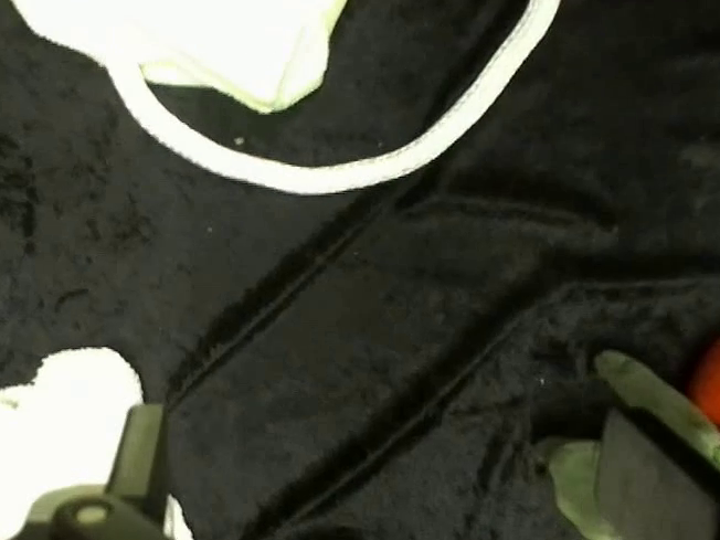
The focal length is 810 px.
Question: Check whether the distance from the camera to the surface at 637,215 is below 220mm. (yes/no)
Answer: No.

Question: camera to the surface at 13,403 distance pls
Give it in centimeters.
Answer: The camera is 45.0cm from the surface at 13,403.

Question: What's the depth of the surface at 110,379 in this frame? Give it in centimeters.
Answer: 45.2cm.

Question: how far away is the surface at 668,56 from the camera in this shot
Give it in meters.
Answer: Maybe 0.446m.

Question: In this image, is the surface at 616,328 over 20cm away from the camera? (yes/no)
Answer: Yes.

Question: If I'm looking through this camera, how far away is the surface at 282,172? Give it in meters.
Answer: It's about 0.424m away.

